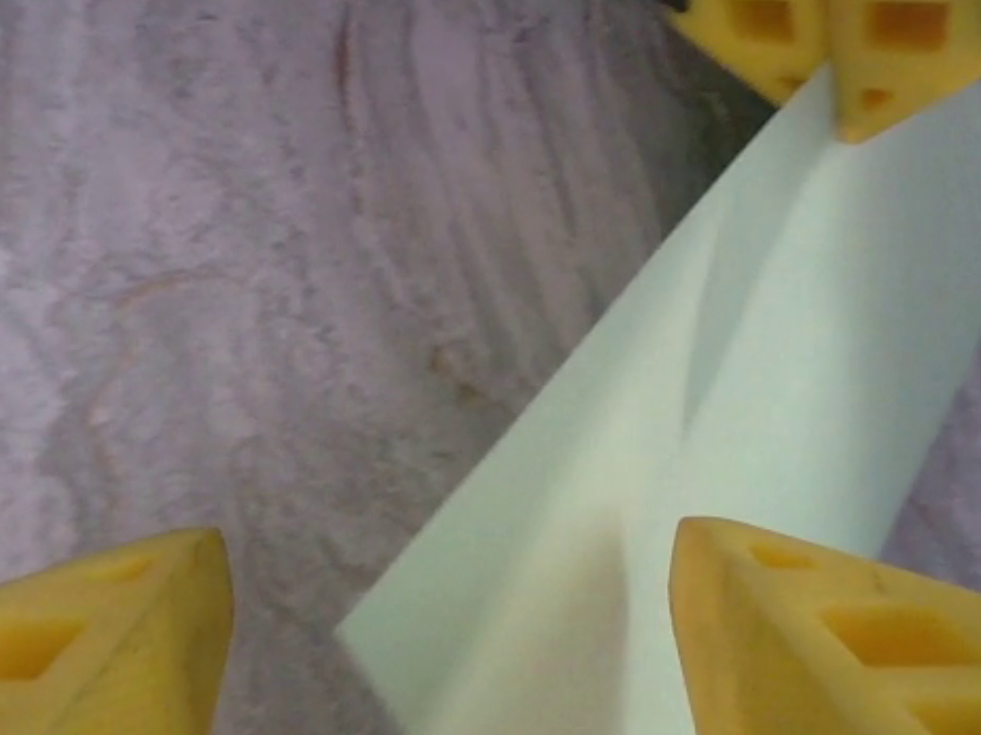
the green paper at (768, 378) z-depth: 0.136 m
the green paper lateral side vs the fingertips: right
